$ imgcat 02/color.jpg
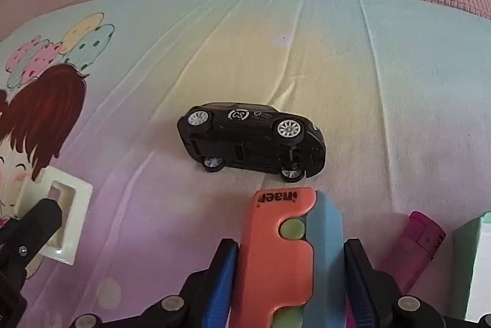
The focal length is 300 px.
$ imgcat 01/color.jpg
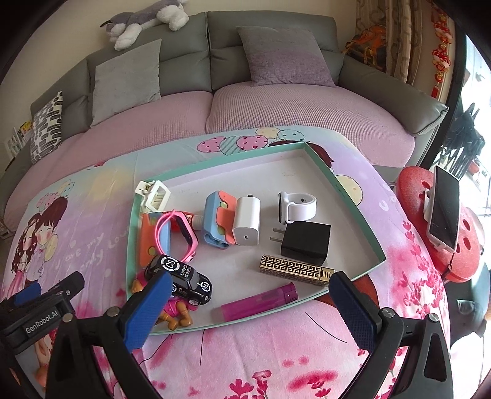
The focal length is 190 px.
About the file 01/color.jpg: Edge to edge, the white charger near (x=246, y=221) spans 2.7 centimetres.
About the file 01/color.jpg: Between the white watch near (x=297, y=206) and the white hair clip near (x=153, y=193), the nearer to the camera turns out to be the white watch.
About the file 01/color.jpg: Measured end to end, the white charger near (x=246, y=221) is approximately 5.7 centimetres.
